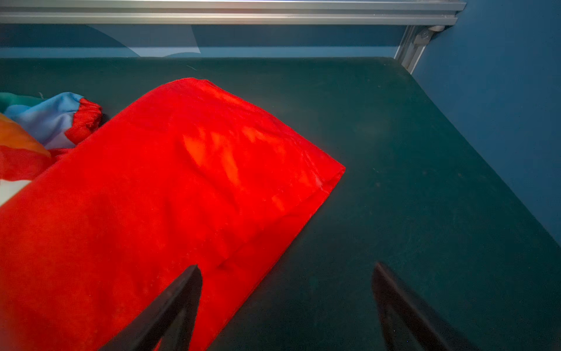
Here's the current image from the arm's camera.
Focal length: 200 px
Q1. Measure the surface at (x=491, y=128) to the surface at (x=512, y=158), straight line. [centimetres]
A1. 4.3 cm

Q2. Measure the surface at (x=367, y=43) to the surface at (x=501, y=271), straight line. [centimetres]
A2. 35.9 cm

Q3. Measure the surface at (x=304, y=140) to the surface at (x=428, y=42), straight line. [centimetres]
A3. 30.8 cm

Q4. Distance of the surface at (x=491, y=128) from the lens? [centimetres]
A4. 25.1 cm

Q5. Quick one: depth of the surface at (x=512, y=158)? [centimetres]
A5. 22.9 cm

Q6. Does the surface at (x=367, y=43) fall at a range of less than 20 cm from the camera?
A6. nope

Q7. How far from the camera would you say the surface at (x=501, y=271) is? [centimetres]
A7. 16.2 cm

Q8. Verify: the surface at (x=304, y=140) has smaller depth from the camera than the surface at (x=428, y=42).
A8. yep

